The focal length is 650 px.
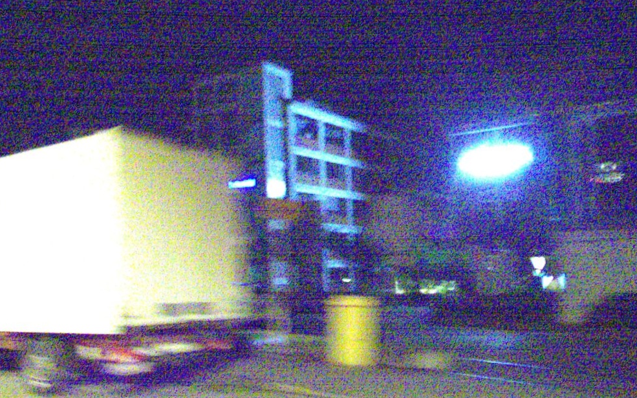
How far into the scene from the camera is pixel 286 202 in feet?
35.0

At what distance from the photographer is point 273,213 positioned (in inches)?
409

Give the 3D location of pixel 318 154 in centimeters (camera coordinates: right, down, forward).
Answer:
(-4, -404, 6206)

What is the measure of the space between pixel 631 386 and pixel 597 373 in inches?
60.8

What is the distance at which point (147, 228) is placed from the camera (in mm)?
7511

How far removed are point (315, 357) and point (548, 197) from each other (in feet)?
173

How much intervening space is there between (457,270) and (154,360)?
168 ft

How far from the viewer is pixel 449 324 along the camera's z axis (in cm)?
2313

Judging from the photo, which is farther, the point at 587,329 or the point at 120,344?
the point at 587,329

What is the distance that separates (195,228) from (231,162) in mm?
1179

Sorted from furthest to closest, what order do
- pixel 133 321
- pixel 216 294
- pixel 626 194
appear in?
pixel 626 194 > pixel 216 294 > pixel 133 321

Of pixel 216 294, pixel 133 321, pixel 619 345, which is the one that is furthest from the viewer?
pixel 619 345

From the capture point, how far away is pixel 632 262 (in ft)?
61.9

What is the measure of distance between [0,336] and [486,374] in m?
7.67

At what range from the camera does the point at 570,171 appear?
190 ft

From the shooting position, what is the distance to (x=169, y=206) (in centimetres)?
785

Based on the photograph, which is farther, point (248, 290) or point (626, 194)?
point (626, 194)

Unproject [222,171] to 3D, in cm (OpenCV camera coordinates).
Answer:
(-128, -34, 872)

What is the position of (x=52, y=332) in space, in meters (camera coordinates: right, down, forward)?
(-3.18, 1.55, 7.56)

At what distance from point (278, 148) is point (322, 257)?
2524 centimetres

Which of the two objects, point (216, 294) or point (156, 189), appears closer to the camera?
point (156, 189)

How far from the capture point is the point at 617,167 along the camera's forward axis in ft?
189

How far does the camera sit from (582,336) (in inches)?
664
